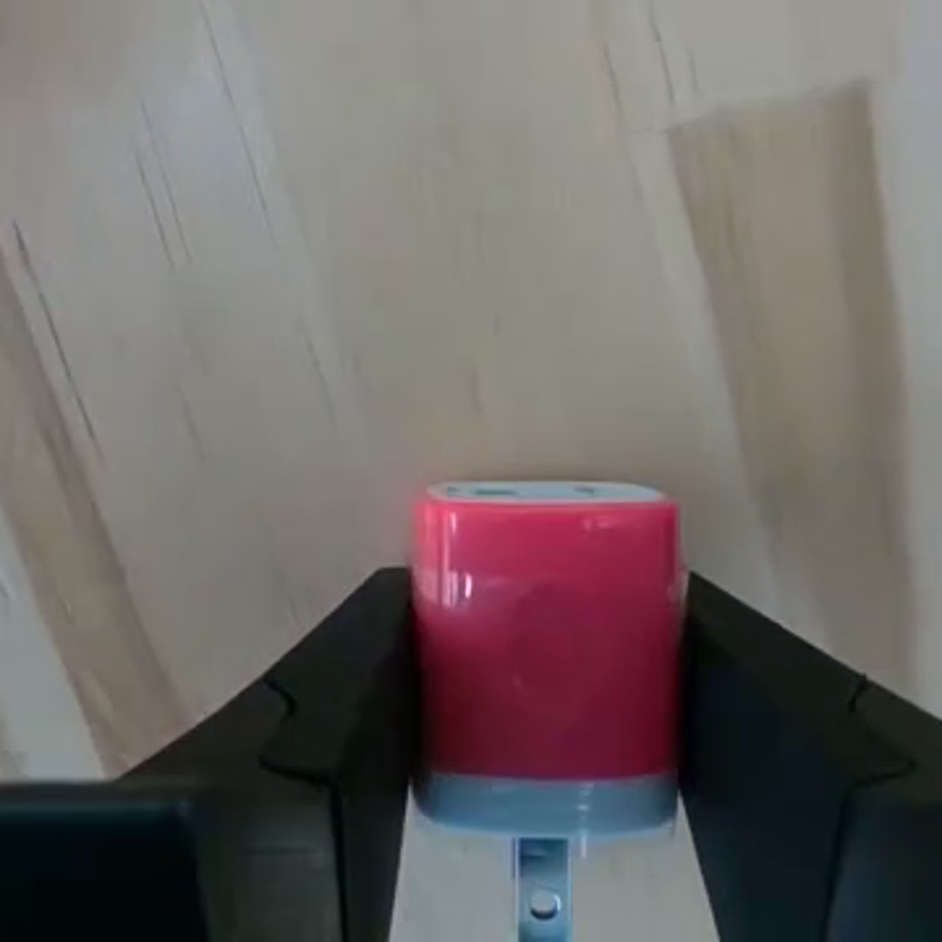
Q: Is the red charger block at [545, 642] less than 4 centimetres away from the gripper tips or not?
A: Yes.
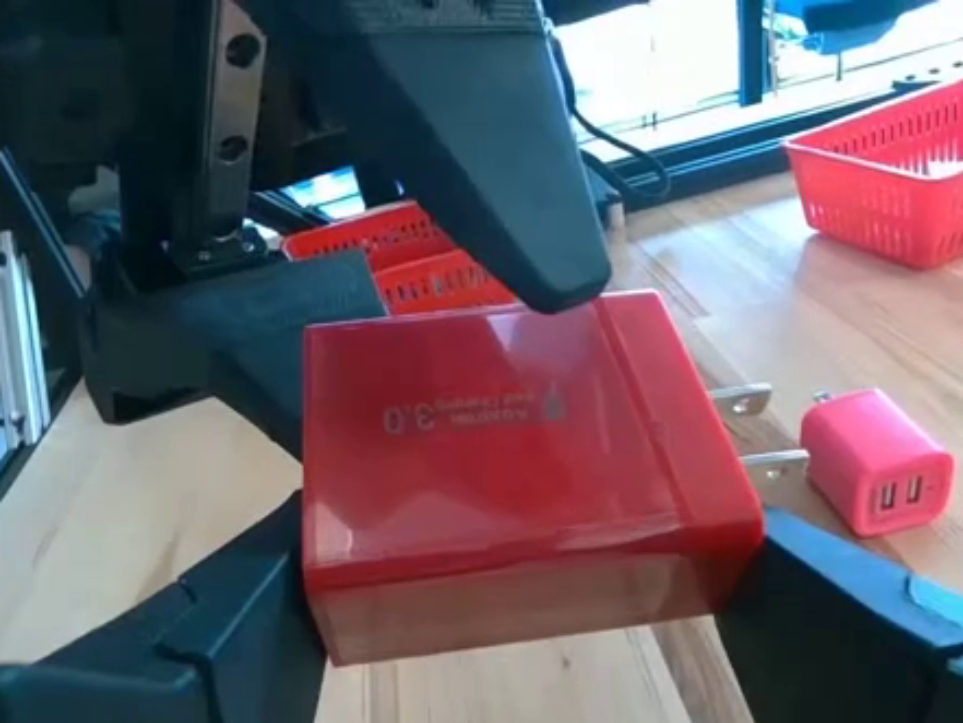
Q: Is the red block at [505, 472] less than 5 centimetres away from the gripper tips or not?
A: Yes.
